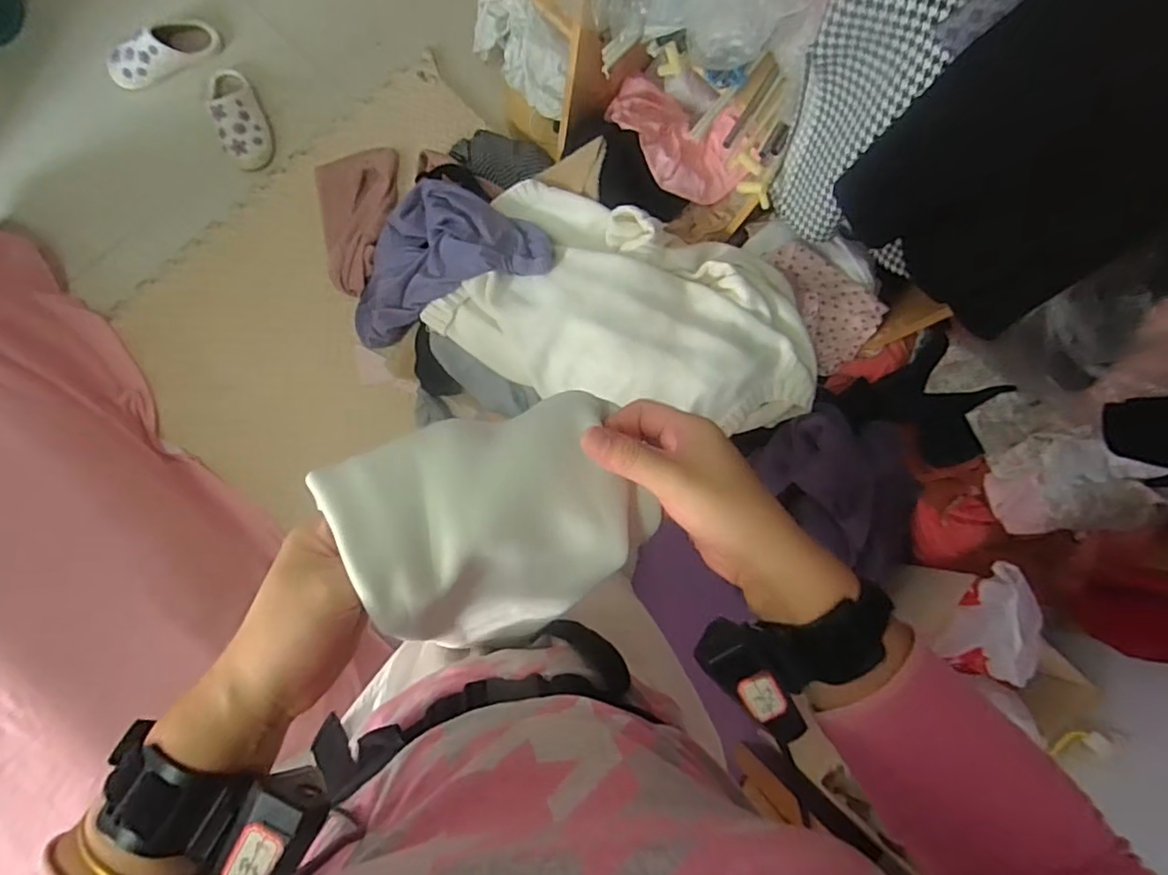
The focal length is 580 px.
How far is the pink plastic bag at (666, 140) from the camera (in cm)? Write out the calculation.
Endpoints: (606, 119), (745, 170)
Actual size ≈ 32.5 cm
Size in pixels = √((745 − 606)² + (170 − 119)²) = 148 px
Distance = focal length × actual size / size in pixels = 580 × 32.5 / 148 = 127.4 cm
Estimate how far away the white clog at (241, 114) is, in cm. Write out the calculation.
Endpoints: (219, 71), (261, 169)
Actual size ≈ 26.1 cm
Size in pixels = √((261 − 219)² + (169 − 71)²) = 107 px
Distance = focal length × actual size / size in pixels = 580 × 26.1 / 107 = 141.5 cm
